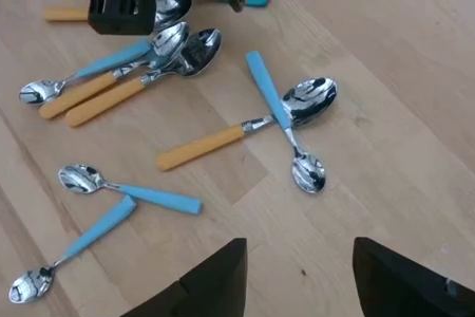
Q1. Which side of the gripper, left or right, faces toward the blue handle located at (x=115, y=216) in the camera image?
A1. left

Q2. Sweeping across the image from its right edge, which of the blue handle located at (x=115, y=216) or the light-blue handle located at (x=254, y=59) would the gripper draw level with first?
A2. the light-blue handle

